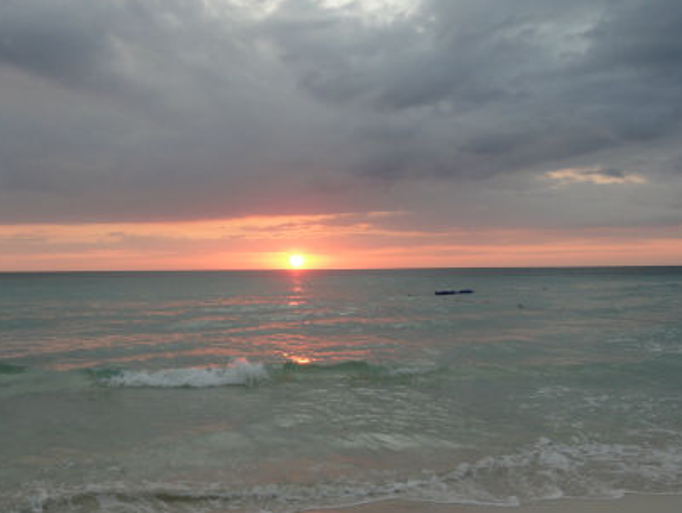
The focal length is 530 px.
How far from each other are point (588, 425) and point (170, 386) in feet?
43.9

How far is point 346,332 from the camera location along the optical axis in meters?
39.3

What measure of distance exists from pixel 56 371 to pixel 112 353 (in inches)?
228

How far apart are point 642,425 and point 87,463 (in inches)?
526

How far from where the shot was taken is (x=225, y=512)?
8413 millimetres

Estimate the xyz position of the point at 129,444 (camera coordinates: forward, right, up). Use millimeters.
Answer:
(12097, -4963, -4407)

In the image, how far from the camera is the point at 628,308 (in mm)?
58230

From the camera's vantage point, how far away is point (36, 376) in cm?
2041

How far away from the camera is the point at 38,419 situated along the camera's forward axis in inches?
561

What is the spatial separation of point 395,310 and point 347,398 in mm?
42690

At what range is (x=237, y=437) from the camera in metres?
12.9

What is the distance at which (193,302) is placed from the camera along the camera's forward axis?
2769 inches

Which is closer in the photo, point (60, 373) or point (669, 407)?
point (669, 407)

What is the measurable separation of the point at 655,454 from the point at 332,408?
7895mm

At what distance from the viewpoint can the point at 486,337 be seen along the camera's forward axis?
35.1 meters

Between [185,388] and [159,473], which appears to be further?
[185,388]

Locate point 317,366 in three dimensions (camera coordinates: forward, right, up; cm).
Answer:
(2343, -113, -481)

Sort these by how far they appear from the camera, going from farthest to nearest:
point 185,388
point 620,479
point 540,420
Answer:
point 185,388 → point 540,420 → point 620,479

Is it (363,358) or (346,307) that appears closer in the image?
(363,358)

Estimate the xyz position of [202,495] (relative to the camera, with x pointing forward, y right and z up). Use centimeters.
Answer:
(907, -241, -411)

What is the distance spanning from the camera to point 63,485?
9.31m

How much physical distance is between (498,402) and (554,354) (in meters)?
11.8

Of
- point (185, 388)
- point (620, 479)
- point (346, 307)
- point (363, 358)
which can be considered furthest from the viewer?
point (346, 307)
